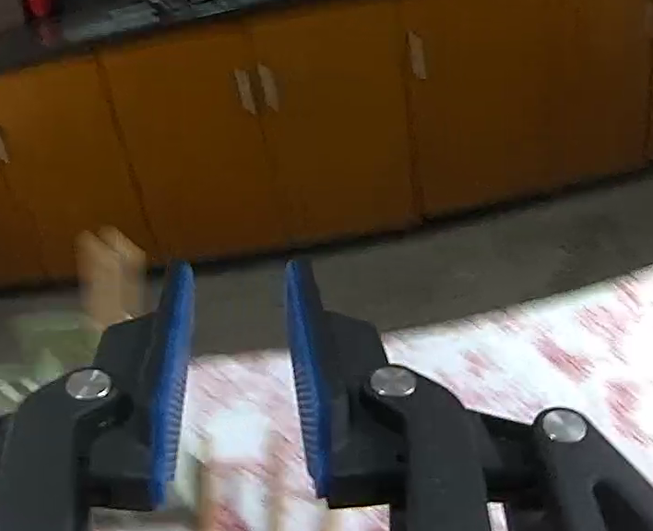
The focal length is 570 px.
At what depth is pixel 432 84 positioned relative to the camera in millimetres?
1383

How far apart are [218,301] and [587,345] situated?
4.083 ft

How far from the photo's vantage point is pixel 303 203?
1547 millimetres

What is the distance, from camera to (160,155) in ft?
4.64

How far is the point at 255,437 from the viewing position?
40.5 centimetres

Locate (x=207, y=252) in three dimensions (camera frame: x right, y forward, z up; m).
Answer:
(-0.338, 1.609, 0.034)

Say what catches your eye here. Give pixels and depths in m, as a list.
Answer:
- holder (48, 349): 0.312 m

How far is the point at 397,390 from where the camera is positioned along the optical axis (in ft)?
0.28

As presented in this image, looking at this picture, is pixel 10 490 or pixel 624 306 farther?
pixel 624 306

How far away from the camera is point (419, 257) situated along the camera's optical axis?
1593mm

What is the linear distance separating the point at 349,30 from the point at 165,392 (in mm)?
1330

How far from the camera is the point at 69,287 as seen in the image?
168.4 centimetres

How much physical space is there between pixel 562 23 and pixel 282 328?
1.08m

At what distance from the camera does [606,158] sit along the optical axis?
5.188 feet

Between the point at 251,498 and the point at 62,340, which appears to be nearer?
the point at 62,340

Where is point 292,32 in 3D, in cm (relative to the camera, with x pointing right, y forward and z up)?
(-7.3, 126.7, 55.0)

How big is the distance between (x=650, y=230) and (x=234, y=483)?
151.9cm

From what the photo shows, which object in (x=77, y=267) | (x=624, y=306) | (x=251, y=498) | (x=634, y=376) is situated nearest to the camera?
(x=251, y=498)
